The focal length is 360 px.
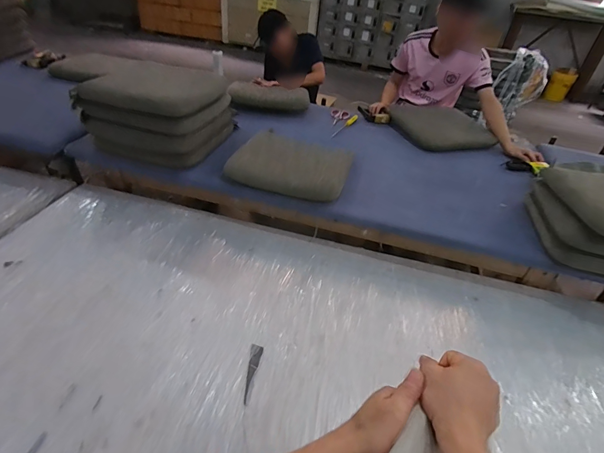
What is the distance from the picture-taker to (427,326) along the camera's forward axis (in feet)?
3.533

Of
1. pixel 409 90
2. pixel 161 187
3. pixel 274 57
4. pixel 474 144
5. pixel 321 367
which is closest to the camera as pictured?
pixel 321 367

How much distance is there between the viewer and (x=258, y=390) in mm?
871

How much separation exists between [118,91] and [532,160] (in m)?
1.764

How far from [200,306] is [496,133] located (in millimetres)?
1616

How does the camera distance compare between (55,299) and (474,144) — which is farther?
(474,144)

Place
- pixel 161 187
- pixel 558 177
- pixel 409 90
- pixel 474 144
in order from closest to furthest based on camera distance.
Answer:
pixel 558 177 → pixel 161 187 → pixel 474 144 → pixel 409 90

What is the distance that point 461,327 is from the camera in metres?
1.081

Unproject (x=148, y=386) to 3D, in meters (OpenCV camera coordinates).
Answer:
(-0.367, 0.382, 0.860)

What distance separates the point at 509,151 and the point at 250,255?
4.467ft

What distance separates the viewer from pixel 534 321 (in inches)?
43.68

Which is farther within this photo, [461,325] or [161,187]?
[161,187]

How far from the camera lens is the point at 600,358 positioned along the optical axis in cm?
102.4

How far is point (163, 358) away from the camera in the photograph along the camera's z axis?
91.5cm

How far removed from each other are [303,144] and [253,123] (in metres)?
0.287

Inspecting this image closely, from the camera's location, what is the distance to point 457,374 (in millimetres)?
430

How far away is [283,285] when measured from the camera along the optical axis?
1147 millimetres

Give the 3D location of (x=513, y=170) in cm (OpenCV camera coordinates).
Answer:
(96.5, -25.6, 164.5)

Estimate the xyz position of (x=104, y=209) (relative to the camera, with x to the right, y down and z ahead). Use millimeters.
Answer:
(-743, -62, 1357)

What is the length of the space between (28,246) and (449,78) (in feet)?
6.747

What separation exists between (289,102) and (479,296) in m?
1.319

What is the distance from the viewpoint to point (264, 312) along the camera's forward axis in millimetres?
1058

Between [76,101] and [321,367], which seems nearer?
[321,367]
